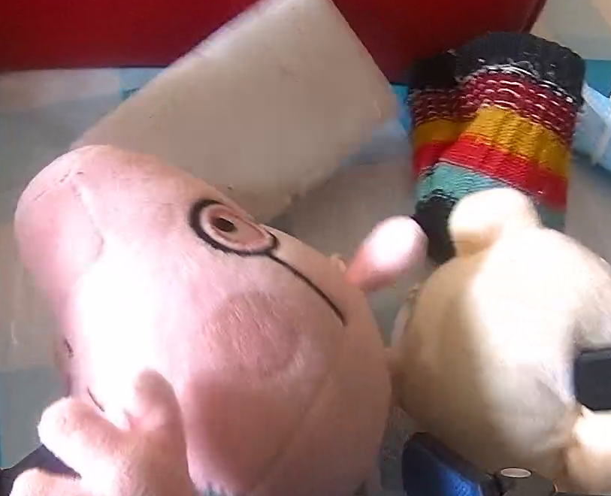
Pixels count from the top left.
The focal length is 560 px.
- Looking at this photo, what's the depth of pixel [19, 380]?
- 152 millimetres.
- Please identify which of the pink pig toy located at [207, 331] and the white foam block located at [267, 106] is nearest the camera.
- The pink pig toy.
- Is the red box located at [176, 1] less than 82 millimetres away from where the picture was taken?
- No.
- quick check: pixel [424, 477] or pixel [379, 195] closer to cam?
- Pixel [424, 477].
